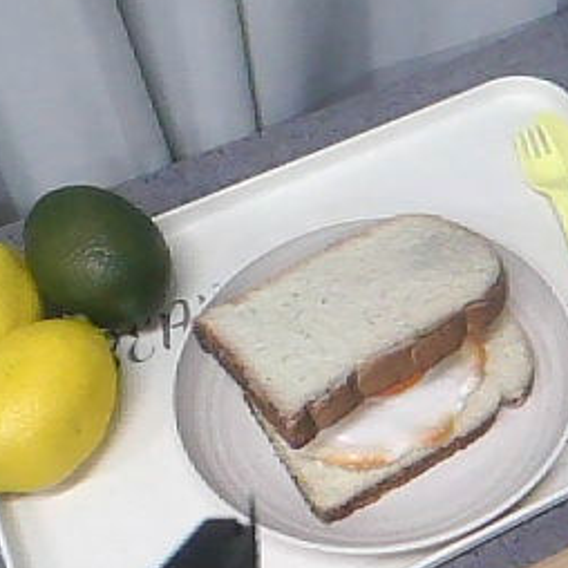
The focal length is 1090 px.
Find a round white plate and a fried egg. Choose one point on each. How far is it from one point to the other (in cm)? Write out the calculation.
Round white plate: pixel (490, 475), depth: about 51.0 cm
Fried egg: pixel (405, 419), depth: about 50.4 cm
Gap in the image plane: about 4.8 cm
Depth gap = 51.0 - 50.4 = 0.6 cm
Straight-line distance = sqrt(gap in the image plane^2 + depth gap^2) = sqrt(4.8^2 + 0.6^2) = 4.8 cm
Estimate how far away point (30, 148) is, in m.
0.625
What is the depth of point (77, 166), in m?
0.637
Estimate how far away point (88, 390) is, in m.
0.503
